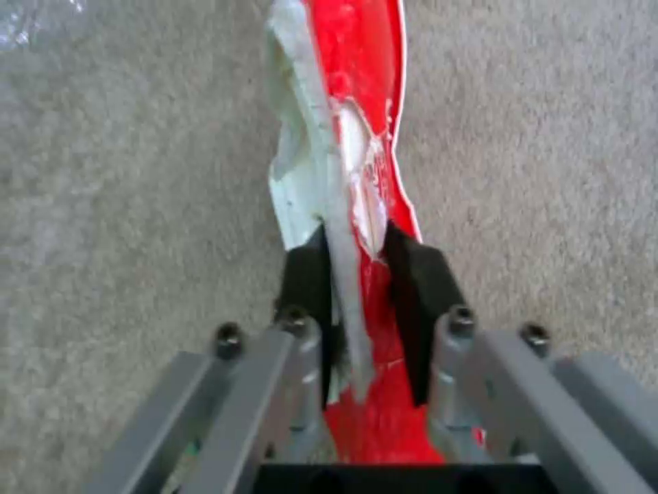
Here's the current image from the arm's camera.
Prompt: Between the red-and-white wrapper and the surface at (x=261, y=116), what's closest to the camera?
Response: The red-and-white wrapper.

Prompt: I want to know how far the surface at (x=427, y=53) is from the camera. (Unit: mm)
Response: 186 millimeters.

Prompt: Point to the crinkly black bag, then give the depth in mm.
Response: Not in the image.

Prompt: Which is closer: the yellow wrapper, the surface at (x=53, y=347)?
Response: Not in frame.

